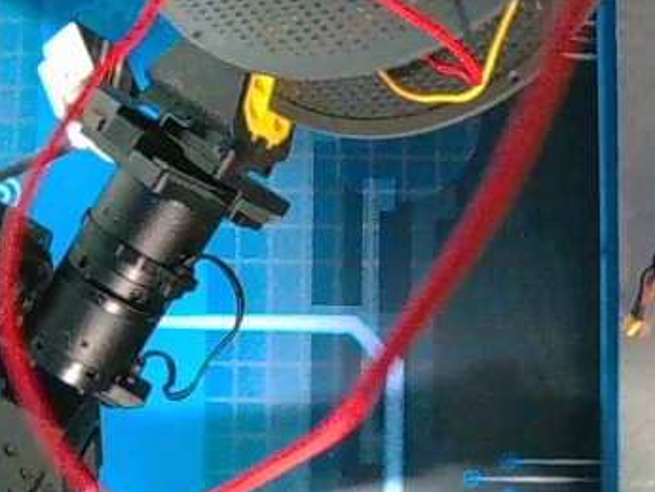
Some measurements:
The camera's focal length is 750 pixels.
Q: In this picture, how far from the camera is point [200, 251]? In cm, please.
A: 35.9
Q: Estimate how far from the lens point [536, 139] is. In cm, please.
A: 79.4
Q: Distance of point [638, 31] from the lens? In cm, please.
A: 67.7
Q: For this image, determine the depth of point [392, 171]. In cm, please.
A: 79.2
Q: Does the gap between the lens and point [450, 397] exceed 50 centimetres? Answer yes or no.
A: Yes.
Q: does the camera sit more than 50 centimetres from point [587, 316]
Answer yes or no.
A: Yes.
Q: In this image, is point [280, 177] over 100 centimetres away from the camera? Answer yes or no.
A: No.
